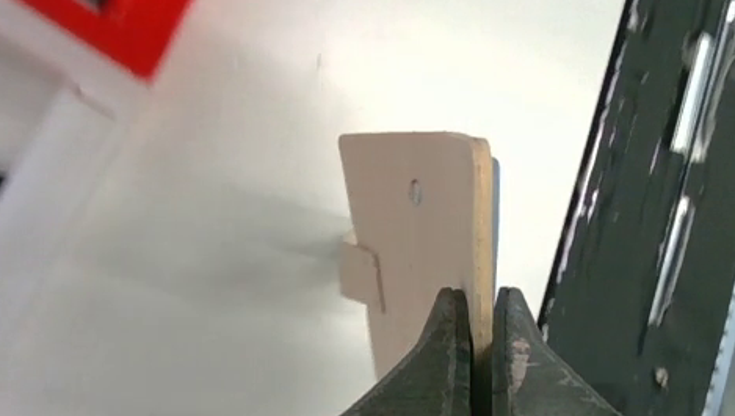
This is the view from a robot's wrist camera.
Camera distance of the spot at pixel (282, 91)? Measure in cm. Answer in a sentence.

From where the picture was taken, the spot at pixel (282, 91) is about 31.5 cm away.

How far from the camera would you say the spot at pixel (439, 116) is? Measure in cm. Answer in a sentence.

From where the picture was taken, the spot at pixel (439, 116) is about 33.0 cm away.

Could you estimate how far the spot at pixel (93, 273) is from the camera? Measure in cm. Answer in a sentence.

The spot at pixel (93, 273) is at a depth of 29.8 cm.

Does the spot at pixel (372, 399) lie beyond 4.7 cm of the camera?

yes

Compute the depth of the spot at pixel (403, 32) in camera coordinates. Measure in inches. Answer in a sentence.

From where the picture was taken, the spot at pixel (403, 32) is about 12.9 in away.

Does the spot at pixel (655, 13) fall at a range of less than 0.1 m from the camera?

no

